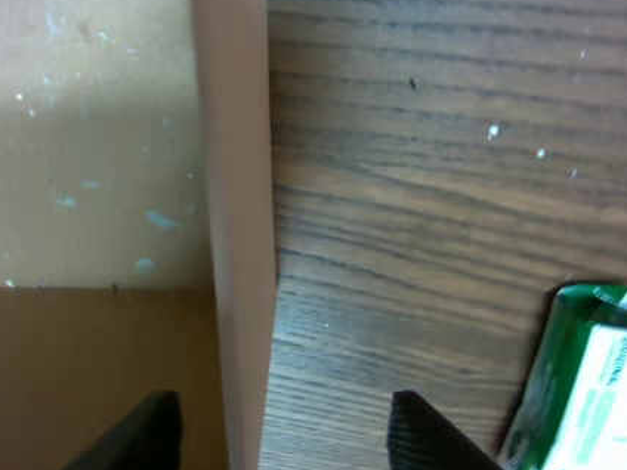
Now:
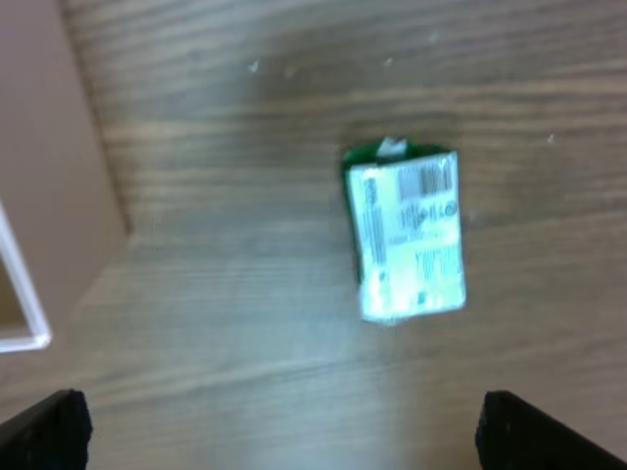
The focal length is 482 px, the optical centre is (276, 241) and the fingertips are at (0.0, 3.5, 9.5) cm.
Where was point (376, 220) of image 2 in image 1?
[603, 406]
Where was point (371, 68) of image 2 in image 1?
out of view
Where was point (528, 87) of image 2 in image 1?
out of view
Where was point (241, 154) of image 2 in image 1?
[428, 244]
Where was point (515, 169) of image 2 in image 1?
out of view
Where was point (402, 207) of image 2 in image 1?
out of view
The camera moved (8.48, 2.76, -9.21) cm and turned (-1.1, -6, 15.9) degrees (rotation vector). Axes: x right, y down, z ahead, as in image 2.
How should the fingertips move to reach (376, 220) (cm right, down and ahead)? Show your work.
In image 1: (603, 406)
Lens distortion: small
Without the rotation = (603, 406) rotated by (1.1, 6, -15.9) degrees = (716, 299)
Shift in x = 716 - 376 = 340 px
Pixels from centre = 716 - 276 = 440 px
Depth = (focal length * move right - pixels from centre * move ahead) / shift = (482 * 8.48 - 440 * (-9.21)) / 340 = (4087.36 - (-4052.4)) / 340 = 8139.76 / 340 = 23.9 cm
Right of the camera = (x - centre x) * depth / focal length = (376 - 276) * 23.9 / 482 = 5.0 cm
Down from the camera = (y - centre y) * depth / focal length = (220 - 241) * 23.9 / 482 = -1.0 cm
Offset = (right, down, depth) - fingertips = (5.0, -1.0, 23.9) - (0.0, 3.5, 9.5) = (5.0, -4.5, 14.4) cm
Would the fingertips close on that exact spot? no
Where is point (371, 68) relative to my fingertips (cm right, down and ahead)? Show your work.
In image 1: out of view, so can't triangulate
Depth by eye ≈ 23.5 cm
Right of the camera = (x - centre x) * depth / focal length = (371 - 276) * 23.5 / 482 = 4.6 cm
Down from the camera = (y - centre y) * depth / focal length = (68 - 241) * 23.5 / 482 = -8.4 cm
Offset = (right, down, depth) - fingertips = (4.6, -8.4, 23.5) - (0.0, 3.5, 9.5) = (4.6, -11.9, 14.0) cm
Would the fingertips close on that exact spot? no
